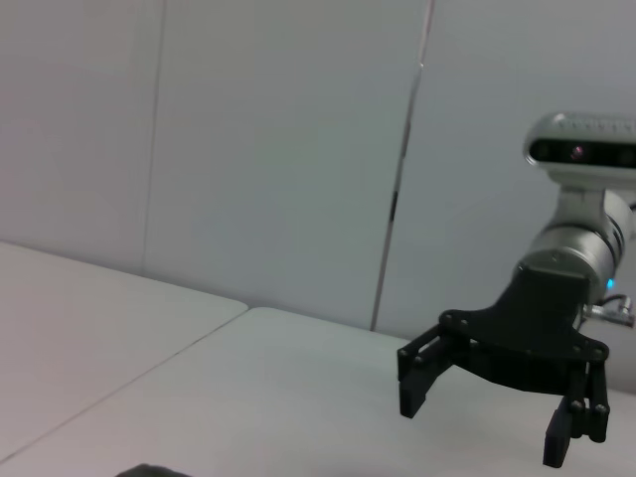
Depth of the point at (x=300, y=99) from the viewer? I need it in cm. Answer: 84.7
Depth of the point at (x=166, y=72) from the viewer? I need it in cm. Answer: 89.7
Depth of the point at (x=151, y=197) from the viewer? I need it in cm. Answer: 93.2
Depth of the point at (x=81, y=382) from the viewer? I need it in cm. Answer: 58.7
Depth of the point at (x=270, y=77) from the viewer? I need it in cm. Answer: 85.5
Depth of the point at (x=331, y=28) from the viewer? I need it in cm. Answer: 82.2
